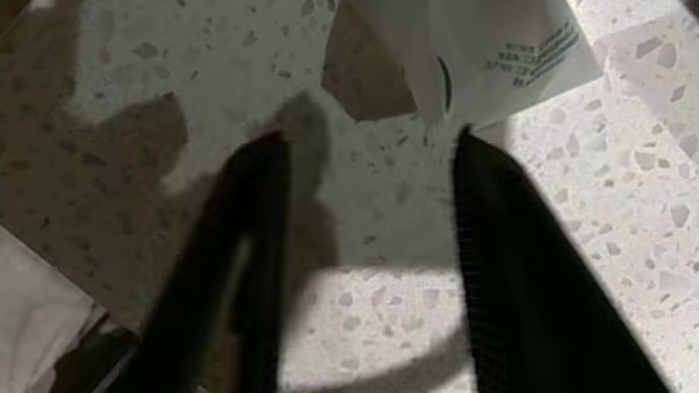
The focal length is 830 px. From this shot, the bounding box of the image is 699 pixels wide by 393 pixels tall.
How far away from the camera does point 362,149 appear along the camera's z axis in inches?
7.11

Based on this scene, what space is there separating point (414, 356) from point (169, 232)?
0.064 m

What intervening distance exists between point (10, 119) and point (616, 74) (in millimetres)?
129

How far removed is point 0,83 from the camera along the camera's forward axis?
0.566ft

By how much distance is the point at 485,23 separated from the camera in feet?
0.482

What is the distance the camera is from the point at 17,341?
1.193 meters

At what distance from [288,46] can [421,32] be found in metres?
0.034

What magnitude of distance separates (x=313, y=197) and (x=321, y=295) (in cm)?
2.4

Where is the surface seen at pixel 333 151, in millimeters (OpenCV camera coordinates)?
(-4, -10, 180)

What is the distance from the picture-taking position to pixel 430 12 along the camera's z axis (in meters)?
0.147

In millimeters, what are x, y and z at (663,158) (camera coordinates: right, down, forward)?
(68, -8, 186)

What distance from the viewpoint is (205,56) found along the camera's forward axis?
172 mm

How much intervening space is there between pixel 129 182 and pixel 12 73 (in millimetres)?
33

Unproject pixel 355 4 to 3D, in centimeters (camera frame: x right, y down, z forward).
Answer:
(0.1, -3.9, 16.8)

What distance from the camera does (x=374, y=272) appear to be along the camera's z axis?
0.625 feet

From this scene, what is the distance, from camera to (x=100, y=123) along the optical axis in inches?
6.92

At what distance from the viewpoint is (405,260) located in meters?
0.190

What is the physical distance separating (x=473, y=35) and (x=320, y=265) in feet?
0.218
